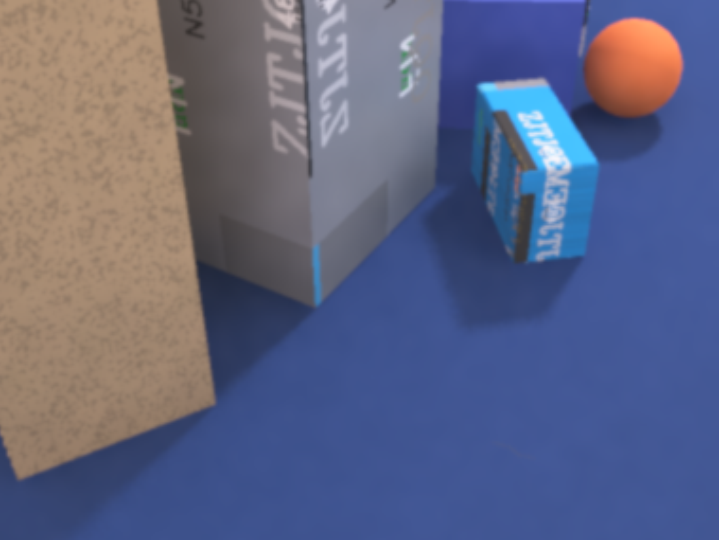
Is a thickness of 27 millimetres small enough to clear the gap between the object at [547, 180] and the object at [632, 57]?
Yes
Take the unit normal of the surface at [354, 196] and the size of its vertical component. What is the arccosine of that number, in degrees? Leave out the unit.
90
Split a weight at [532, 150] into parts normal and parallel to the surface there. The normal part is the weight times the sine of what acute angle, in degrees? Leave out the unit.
90
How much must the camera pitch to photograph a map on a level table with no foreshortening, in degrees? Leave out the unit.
51
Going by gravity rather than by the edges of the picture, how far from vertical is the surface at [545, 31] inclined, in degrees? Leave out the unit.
0
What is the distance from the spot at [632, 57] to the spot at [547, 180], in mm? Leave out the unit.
101
